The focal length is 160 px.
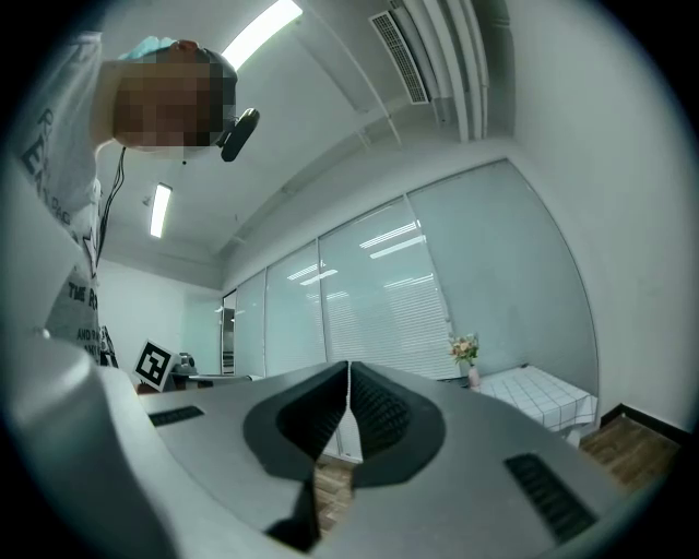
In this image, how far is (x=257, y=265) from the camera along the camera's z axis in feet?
8.485

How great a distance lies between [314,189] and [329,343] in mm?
2158

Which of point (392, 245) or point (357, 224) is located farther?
point (357, 224)

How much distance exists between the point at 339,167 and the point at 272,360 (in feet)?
9.159

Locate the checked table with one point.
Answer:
(541, 392)

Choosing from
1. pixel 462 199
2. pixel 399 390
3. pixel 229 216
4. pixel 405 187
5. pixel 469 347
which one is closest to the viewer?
pixel 399 390

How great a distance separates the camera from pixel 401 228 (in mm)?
1415

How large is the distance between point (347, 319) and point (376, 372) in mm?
1407

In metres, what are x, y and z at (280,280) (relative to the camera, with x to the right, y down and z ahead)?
(-0.970, -0.009, 2.139)

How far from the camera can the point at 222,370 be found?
2.730 meters

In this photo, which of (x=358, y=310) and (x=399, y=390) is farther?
(x=358, y=310)

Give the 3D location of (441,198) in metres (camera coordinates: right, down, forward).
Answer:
(0.807, -0.739, 1.277)

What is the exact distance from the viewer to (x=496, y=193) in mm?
1021

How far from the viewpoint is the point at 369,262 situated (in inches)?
58.92

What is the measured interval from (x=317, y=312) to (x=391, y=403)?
164.9 cm

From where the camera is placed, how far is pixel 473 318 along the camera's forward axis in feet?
3.147

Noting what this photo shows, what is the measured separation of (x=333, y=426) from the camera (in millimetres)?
84

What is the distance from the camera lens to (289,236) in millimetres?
2259
